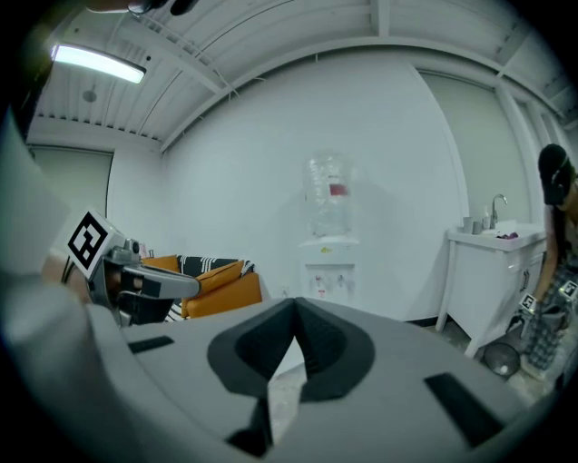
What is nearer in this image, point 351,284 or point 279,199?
point 351,284

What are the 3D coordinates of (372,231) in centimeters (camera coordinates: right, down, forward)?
(58.2, 0.4, 86.4)

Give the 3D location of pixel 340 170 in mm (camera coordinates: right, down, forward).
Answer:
(262, -312, 635)

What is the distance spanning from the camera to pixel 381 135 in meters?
0.766

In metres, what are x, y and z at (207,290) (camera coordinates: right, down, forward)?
(-0.541, 0.387, 0.794)

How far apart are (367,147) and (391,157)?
0.629ft

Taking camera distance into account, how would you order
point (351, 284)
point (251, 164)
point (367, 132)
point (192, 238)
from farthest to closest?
point (192, 238)
point (251, 164)
point (367, 132)
point (351, 284)

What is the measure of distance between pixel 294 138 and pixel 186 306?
1498mm

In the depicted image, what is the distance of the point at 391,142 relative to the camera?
2.440ft

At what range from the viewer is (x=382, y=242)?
0.840 m

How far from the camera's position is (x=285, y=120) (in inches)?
41.52

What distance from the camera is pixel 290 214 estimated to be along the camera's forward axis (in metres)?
1.098

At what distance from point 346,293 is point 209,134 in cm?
235.3

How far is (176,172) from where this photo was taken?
75.87 inches

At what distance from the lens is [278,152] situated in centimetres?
110.5

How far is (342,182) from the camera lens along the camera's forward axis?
25.12 inches

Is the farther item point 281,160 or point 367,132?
point 281,160

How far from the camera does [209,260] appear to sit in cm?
152.7

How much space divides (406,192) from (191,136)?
2.980 meters

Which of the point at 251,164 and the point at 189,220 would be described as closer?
the point at 251,164

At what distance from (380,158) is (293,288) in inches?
48.57

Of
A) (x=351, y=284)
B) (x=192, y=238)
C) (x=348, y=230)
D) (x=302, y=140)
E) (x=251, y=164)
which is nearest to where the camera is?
(x=351, y=284)

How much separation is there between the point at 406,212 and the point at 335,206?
58.9 centimetres
